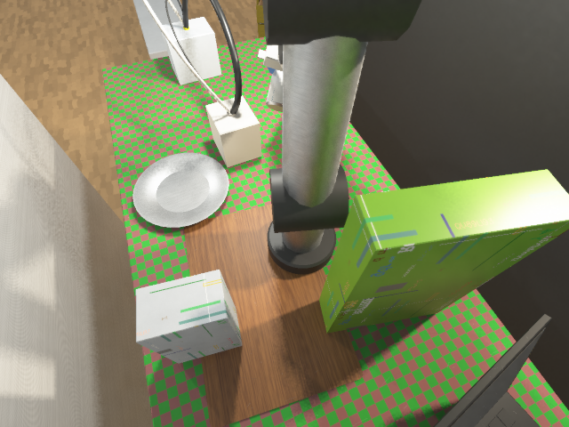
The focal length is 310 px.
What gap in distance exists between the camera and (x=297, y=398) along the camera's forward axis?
0.44 metres

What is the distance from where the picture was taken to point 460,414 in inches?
10.96

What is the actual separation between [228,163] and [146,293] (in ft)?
1.23

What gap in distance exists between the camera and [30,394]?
0.55 m

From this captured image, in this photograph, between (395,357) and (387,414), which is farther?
(395,357)

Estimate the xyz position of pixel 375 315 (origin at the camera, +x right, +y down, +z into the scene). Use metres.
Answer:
(0.131, 0.146, 0.442)

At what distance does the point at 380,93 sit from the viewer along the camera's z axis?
3.252ft

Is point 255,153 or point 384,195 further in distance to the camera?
point 255,153

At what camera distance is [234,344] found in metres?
0.46

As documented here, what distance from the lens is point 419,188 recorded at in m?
0.28

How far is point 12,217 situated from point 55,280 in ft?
0.58

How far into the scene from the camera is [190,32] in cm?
76.4

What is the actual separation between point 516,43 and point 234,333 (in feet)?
2.31

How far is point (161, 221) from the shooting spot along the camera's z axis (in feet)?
1.91

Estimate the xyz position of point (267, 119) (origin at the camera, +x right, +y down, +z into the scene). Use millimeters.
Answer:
(-43, -233, 767)

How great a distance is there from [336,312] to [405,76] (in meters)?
0.74

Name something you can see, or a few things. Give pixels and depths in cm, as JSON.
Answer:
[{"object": "plate", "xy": [180, 189], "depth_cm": 63.7}, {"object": "box", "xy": [188, 318], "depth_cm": 34.1}]

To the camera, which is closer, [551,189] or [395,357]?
[551,189]
